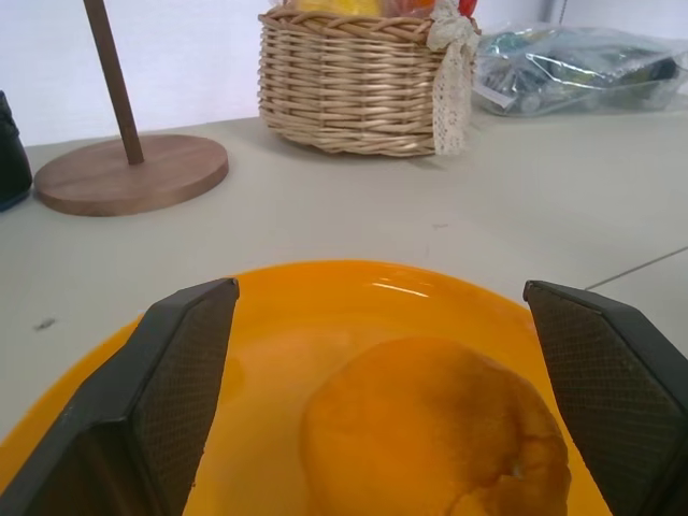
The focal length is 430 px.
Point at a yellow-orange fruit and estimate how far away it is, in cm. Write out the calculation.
Position in the image: (429, 431)
Endpoints: (301, 426), (557, 426)
Size in pixels = 557 − 301 = 256 px
Real size ≈ 6.3 cm
Distance = focal length × real size ÷ size in pixels = 430 × 6.3 ÷ 256 = 10.6 cm
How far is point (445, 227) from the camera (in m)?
0.27
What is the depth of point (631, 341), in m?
0.07
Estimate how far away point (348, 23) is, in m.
0.30
